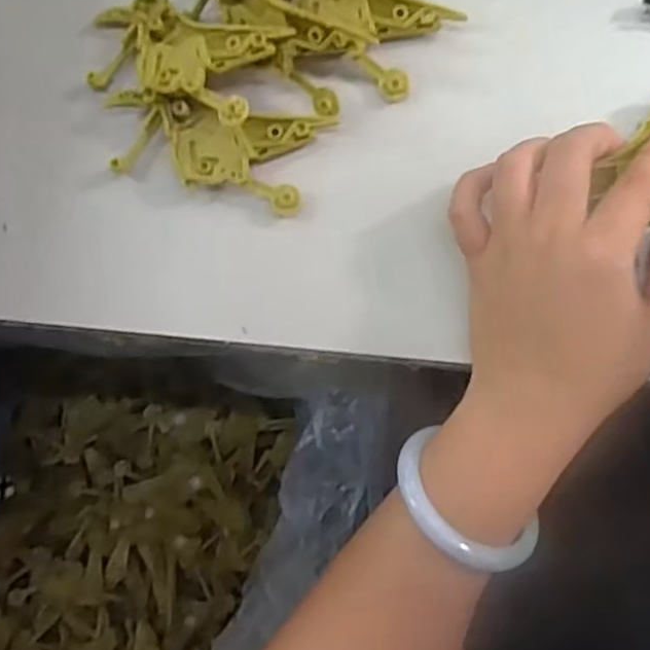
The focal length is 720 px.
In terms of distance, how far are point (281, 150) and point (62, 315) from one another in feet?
0.45

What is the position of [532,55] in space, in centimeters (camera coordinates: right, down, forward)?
(9.2, -12.0, 30.7)

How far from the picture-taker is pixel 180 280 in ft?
1.15

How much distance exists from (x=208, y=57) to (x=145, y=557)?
1.573ft

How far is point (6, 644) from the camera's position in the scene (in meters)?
0.70

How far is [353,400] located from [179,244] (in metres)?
0.14

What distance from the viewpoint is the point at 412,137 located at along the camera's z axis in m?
0.32

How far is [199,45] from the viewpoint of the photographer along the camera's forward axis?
1.062 feet

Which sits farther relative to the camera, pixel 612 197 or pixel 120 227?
pixel 120 227

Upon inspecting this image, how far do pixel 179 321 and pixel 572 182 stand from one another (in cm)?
19.3

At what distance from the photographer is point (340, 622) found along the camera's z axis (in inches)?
12.50

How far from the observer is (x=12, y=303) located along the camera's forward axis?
1.229 feet

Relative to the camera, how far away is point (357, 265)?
0.33 meters

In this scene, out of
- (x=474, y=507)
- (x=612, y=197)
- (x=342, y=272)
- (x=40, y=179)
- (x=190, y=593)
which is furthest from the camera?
(x=190, y=593)

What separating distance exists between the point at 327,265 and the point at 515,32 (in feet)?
0.44

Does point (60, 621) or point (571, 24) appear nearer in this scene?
point (571, 24)

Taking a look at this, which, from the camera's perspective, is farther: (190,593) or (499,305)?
(190,593)

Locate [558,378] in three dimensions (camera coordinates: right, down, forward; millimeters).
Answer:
(88, 20, 268)

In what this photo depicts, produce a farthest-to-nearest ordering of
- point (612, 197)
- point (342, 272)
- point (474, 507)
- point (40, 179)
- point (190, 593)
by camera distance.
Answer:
point (190, 593) > point (40, 179) > point (342, 272) > point (474, 507) > point (612, 197)

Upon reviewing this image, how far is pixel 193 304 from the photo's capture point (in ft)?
1.15

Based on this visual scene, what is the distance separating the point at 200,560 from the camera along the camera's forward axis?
2.232 feet

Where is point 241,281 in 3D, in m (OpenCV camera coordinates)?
(-0.038, -0.021, 0.342)

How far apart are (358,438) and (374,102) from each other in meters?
0.20
